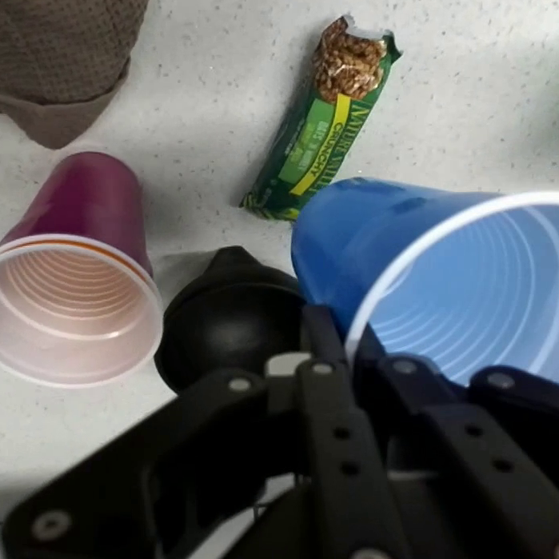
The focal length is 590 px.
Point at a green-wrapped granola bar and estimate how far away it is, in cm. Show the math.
Pixel: (316, 137)
Edge pixels: (277, 219), (366, 31)
Size in pixels = √((366 - 277)² + (219 - 31)²) = 208 px
Real size ≈ 12.0 cm
Depth = focal length × real size / size in pixels = 590 × 12.0 / 208 = 34.0 cm
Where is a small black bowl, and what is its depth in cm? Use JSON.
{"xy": [233, 320], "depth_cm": 41.6}
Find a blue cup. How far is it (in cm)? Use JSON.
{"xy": [376, 233], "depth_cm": 16.0}
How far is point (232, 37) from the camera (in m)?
0.325
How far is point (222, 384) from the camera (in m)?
0.121
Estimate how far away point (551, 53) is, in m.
0.338
